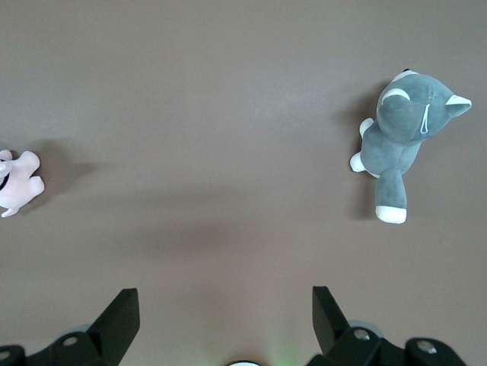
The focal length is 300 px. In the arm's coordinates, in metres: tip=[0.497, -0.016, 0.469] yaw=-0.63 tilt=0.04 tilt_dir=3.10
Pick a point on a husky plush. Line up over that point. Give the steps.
Husky plush: pixel (416, 106)
Spot straight below the gripper: (244, 181)
Offset right in the image ≈ 0.278 m
Offset up in the image ≈ 0.136 m
Image right, in the arm's axes = (cos(yaw), sin(yaw)) = (cos(-0.63), sin(-0.63)) = (0.808, -0.589)
Image up, in the arm's axes = (-sin(yaw), cos(yaw)) = (0.589, 0.808)
Move = offset right × image right + offset up × image up = 0.278 × (0.808, -0.589) + 0.136 × (0.589, 0.808) = (0.305, -0.054) m
Goal = tip + move = (0.497, -0.016) + (0.305, -0.054) = (0.802, -0.070) m
Distance to move = √(0.305² + (-0.054)²) = 0.310 m
Lined up before moving (within 0.02 m)? 0.310 ≥ 0.02, so no
